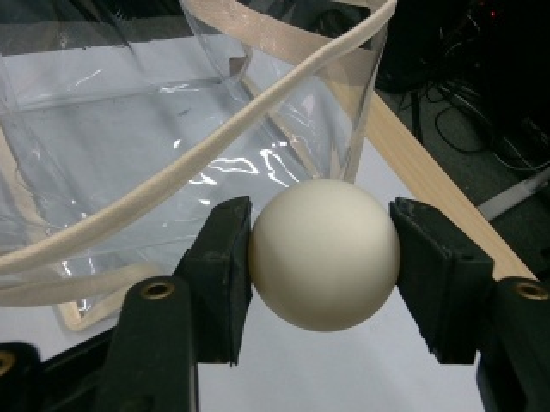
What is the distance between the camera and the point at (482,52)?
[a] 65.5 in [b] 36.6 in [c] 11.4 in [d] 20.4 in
a
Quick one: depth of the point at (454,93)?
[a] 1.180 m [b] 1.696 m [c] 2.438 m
b
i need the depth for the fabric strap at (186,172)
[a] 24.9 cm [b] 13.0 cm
b
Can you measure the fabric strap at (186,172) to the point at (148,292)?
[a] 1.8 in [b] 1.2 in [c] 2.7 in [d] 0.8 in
c
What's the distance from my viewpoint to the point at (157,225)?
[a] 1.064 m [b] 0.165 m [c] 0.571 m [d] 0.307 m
d
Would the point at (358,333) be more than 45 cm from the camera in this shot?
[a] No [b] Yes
a
